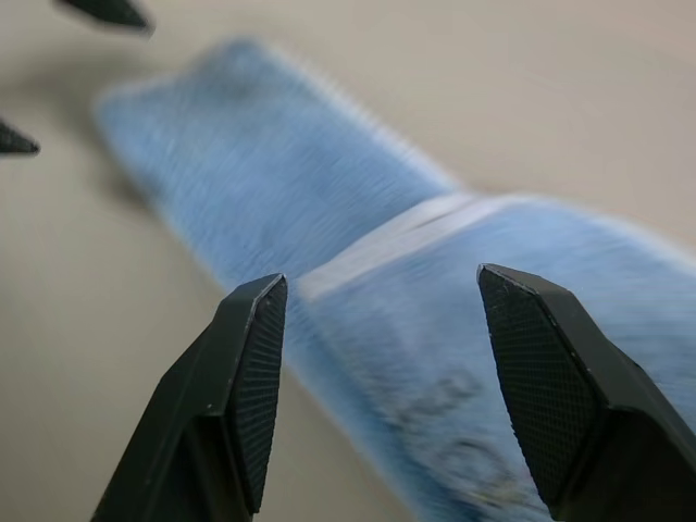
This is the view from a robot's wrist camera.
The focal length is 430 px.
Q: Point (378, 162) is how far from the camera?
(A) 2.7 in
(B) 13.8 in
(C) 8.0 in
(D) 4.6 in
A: C
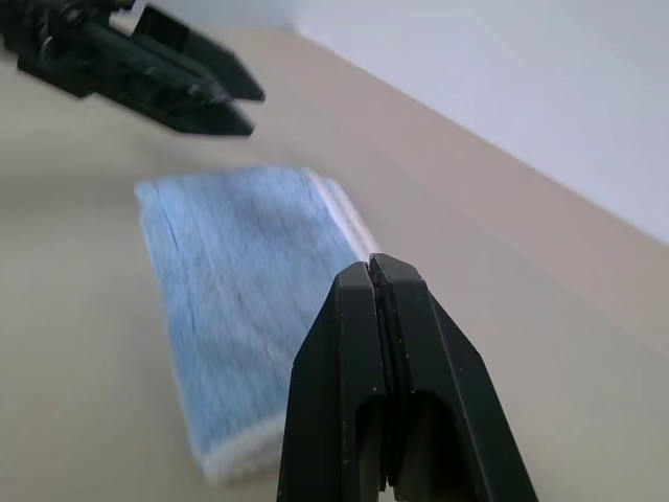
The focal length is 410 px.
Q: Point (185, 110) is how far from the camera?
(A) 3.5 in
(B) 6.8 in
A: B
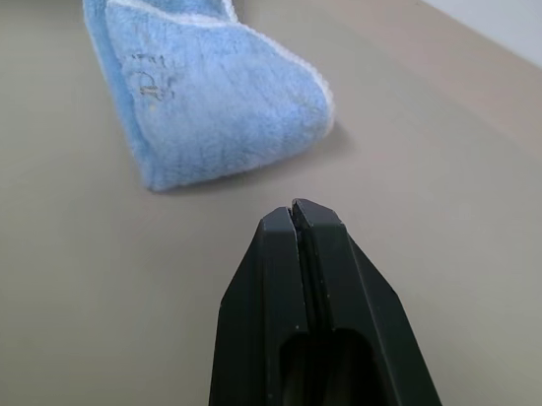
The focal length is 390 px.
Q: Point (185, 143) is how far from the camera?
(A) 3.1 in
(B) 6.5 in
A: B
